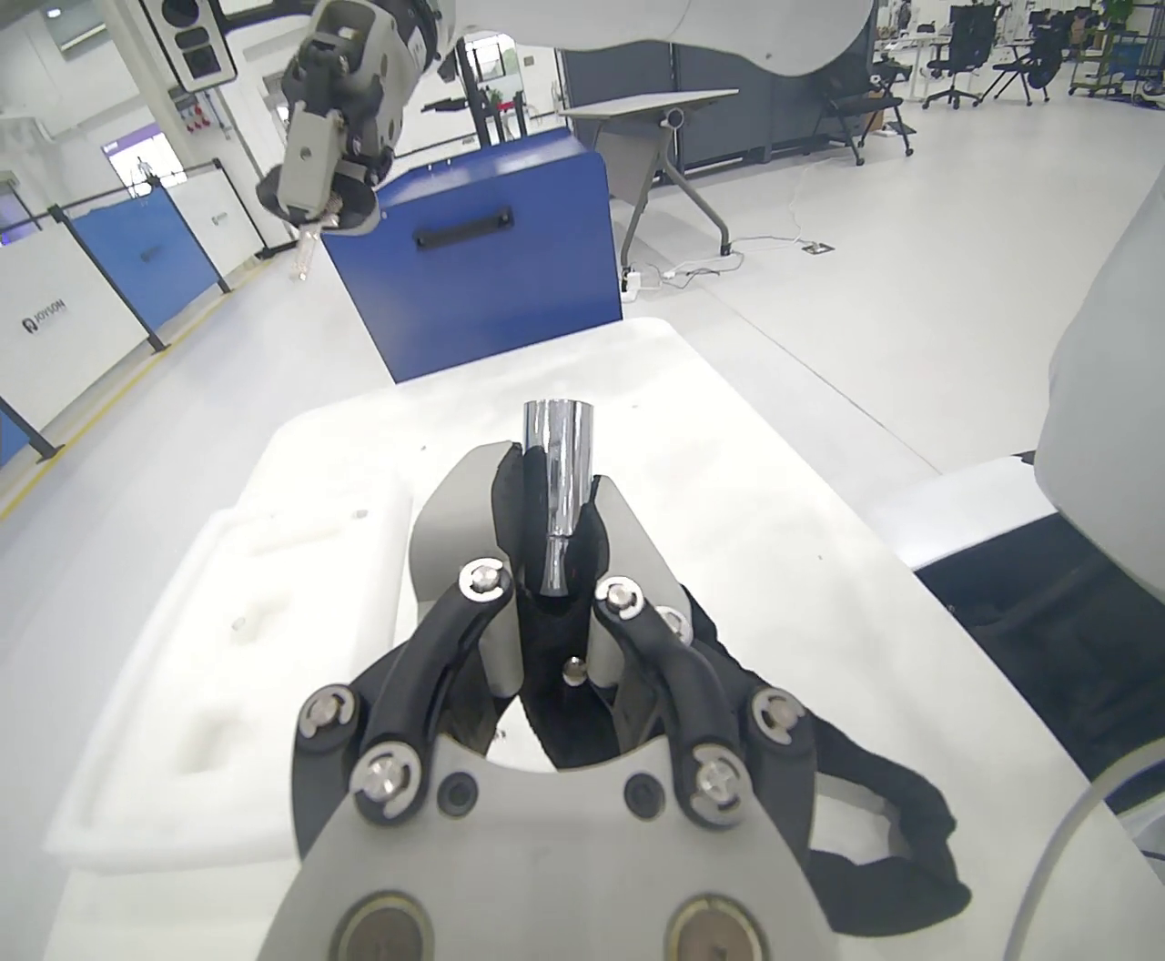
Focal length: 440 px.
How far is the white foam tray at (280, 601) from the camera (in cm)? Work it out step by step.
Actual size: about 28.7 cm
Opposite edges: (159, 869), (328, 501)
Size in pixels = sqrt((328 - 159)^2 + (869 - 501)^2) = 405 px
Distance from the camera = focal length * actual size / size in pixels = 440 * 28.7 / 405 = 31.2 cm
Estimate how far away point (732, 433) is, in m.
0.423
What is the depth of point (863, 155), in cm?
331.4
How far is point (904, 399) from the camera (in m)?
1.291
